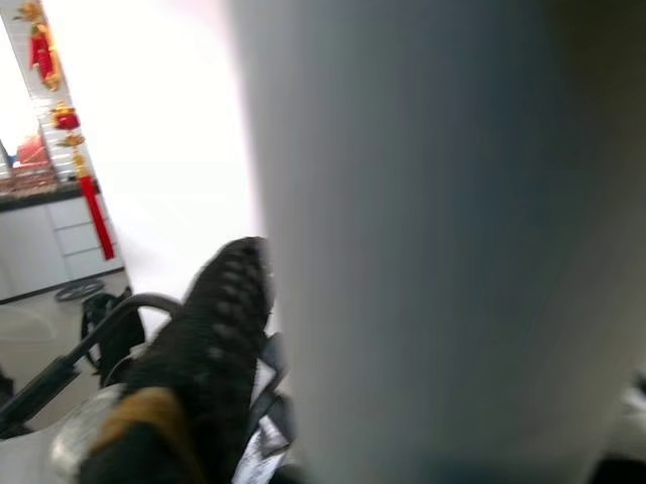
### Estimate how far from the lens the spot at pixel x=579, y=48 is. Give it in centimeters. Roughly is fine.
3 centimeters.

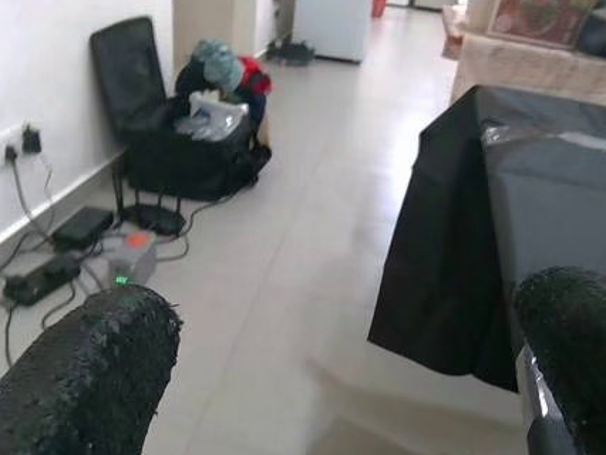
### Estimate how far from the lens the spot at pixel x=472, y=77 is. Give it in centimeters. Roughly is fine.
129 centimeters.

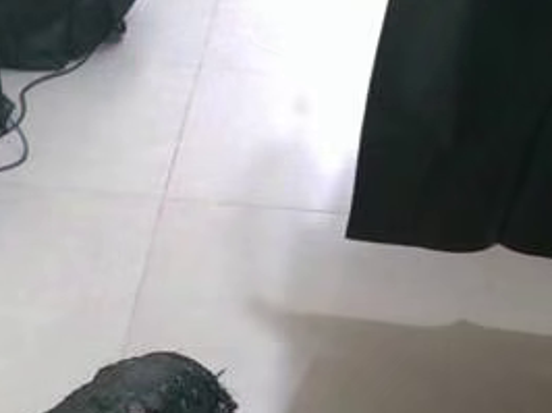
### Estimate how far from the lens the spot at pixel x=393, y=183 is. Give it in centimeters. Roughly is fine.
97 centimeters.

